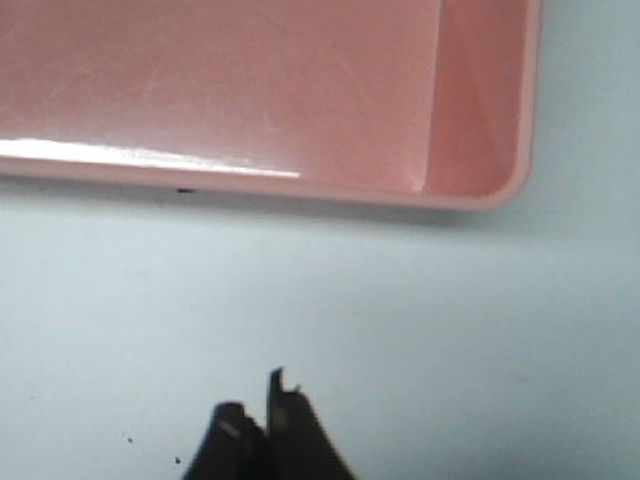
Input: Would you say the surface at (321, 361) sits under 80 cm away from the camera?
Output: yes
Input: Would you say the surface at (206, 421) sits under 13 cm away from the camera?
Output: no
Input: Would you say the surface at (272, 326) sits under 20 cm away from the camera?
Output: no
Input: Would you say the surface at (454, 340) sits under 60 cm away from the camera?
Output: yes
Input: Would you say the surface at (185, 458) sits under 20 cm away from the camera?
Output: no
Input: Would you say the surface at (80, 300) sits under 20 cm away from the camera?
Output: no
